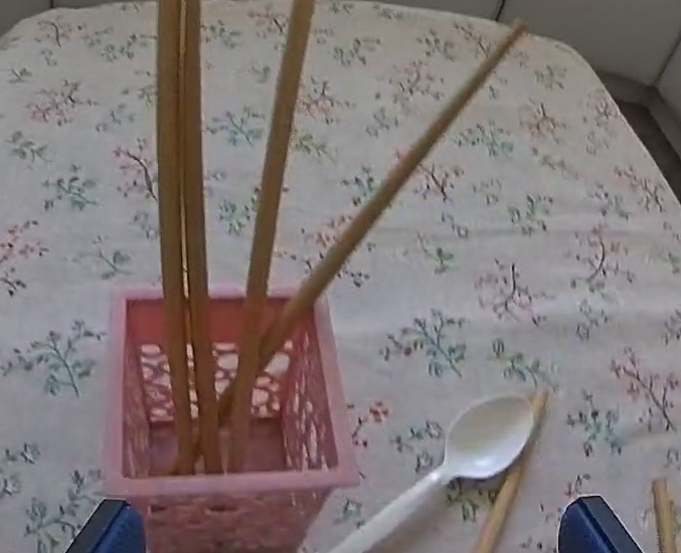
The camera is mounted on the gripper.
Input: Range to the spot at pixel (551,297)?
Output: It's 39.0 centimeters away.
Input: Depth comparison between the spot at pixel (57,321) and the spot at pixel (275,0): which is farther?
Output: Farther: the spot at pixel (275,0)
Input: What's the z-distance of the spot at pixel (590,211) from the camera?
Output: I'd say 45.7 centimeters.
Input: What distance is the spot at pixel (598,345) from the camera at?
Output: Roughly 36.7 centimeters.
